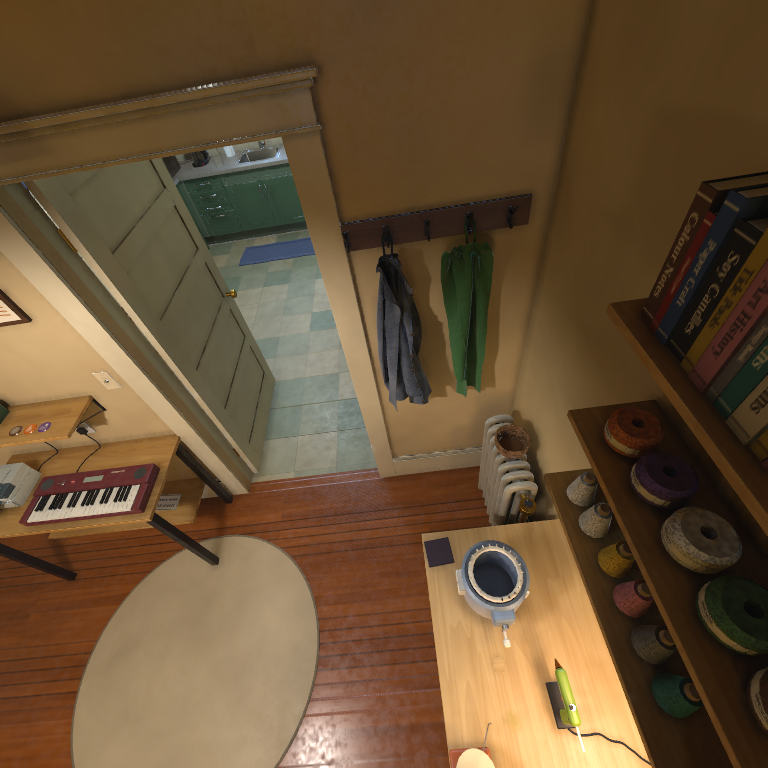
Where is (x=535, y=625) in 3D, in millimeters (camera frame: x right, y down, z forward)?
(520, 828, 1312)

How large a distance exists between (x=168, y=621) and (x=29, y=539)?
1.338m

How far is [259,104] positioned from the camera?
1024 millimetres

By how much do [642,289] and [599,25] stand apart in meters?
0.645

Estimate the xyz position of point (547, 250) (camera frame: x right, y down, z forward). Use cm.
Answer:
(59.3, -48.4, 138.8)

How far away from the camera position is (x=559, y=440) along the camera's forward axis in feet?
4.967

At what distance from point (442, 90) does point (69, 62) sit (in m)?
0.949

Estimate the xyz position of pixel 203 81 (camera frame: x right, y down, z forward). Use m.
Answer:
(-0.471, -0.790, 0.999)

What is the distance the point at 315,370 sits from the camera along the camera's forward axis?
11.055 feet

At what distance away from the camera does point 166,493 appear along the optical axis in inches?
93.17

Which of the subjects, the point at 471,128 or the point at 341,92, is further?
the point at 471,128

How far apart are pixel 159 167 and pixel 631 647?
2.689 m

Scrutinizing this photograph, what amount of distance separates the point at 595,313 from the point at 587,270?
130 millimetres

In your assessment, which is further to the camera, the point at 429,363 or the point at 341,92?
the point at 429,363

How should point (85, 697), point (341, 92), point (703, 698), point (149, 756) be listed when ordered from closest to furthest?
point (703, 698) → point (341, 92) → point (149, 756) → point (85, 697)

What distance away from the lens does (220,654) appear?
2.034 metres

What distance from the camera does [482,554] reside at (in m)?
1.396

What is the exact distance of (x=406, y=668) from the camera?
6.214 ft

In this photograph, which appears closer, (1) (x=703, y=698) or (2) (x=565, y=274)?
(1) (x=703, y=698)

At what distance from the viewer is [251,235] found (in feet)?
17.031

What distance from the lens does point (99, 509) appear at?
5.925 feet

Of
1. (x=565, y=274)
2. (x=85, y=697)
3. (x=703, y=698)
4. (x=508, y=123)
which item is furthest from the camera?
(x=85, y=697)

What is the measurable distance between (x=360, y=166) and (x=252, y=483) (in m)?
2.224
